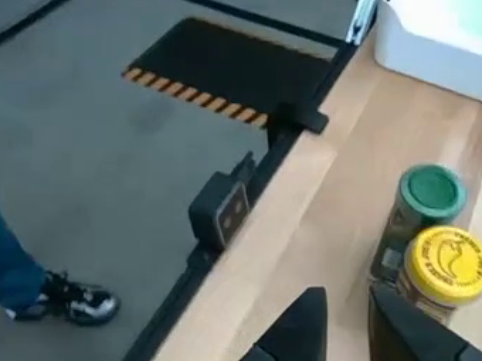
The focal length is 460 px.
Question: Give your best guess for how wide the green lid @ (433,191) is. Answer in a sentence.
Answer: The green lid @ (433,191) is roughly 43 mm across.

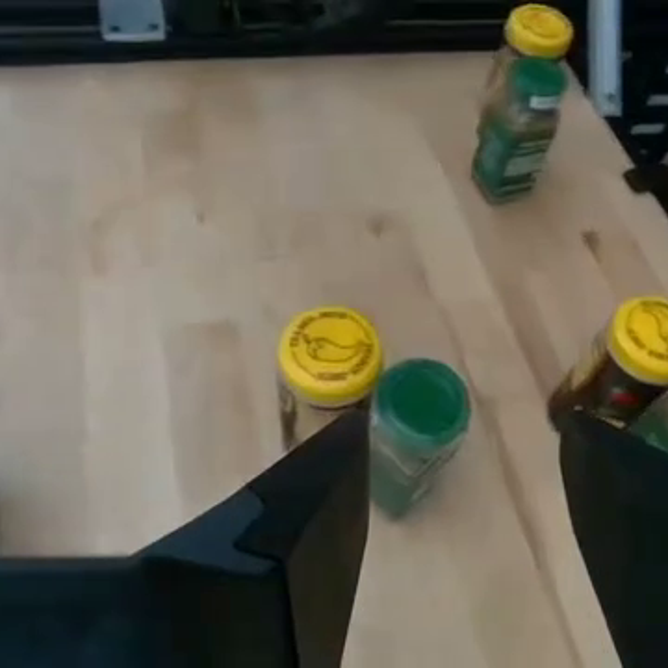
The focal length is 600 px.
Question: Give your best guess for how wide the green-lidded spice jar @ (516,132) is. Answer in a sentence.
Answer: The green-lidded spice jar @ (516,132) is roughly 51 mm across.

